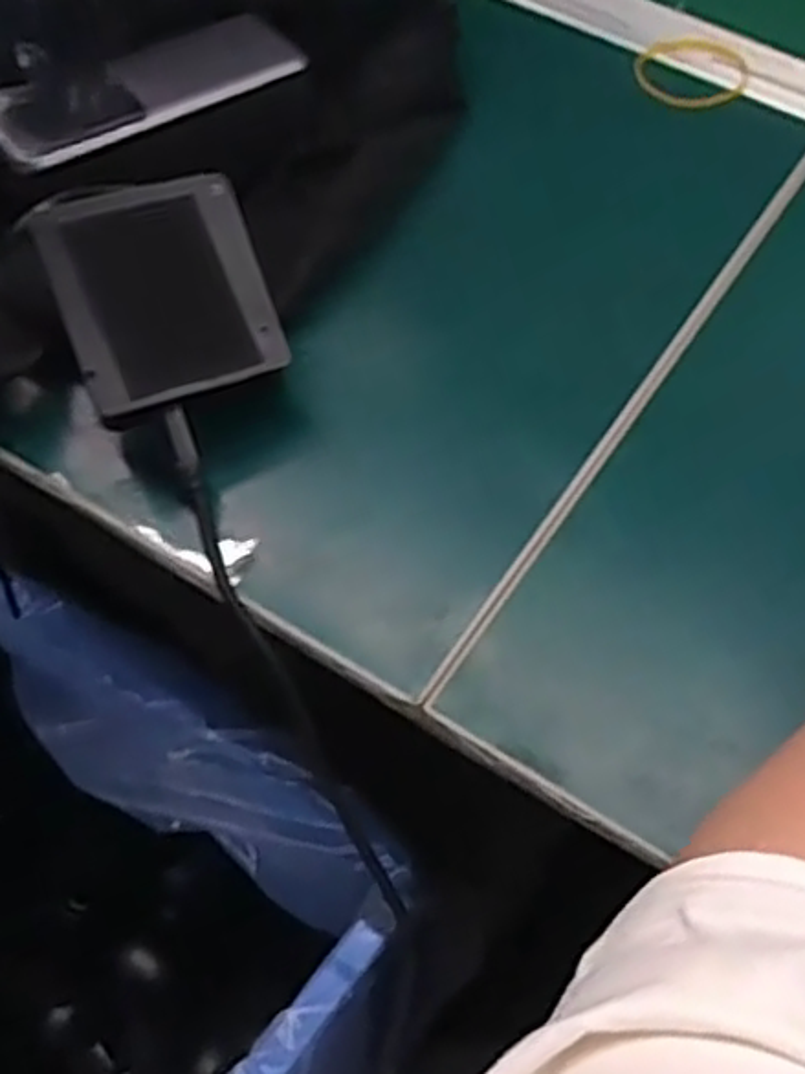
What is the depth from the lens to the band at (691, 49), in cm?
52.8
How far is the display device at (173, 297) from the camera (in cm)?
38.3
